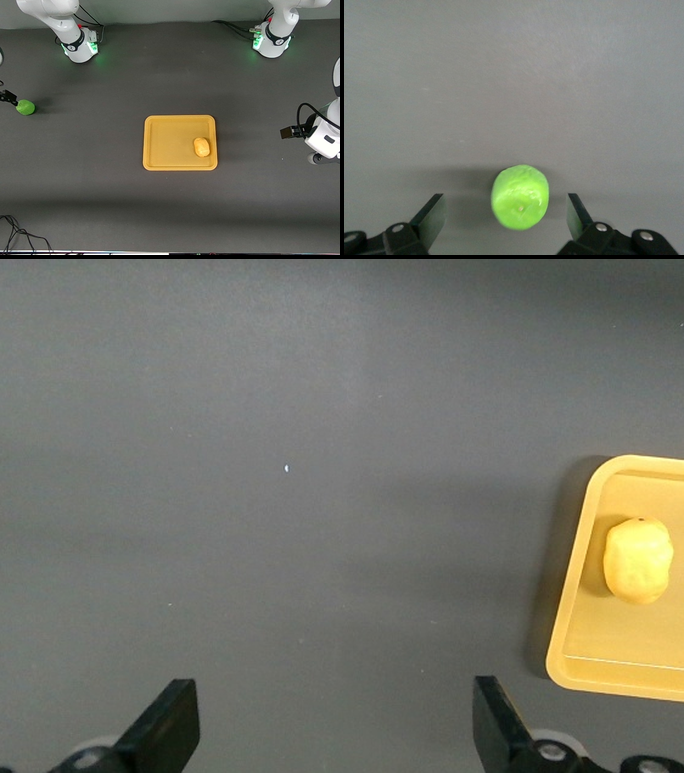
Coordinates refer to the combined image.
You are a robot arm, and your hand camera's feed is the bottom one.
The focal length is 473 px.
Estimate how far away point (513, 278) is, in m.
0.433
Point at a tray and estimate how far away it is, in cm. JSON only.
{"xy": [563, 634], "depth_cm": 50.7}
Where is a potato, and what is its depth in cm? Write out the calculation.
Pixel: (637, 561)
Edge pixels: (630, 601), (645, 518)
Span in the image = √((645 − 630)² + (601 − 518)²) = 84 px
Actual span ≈ 8.4 cm
Depth = focal length × actual span ÷ span in the image = 473 × 8.4 ÷ 84 = 47.3 cm
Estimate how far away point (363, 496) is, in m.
0.502
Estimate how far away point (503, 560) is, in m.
0.514
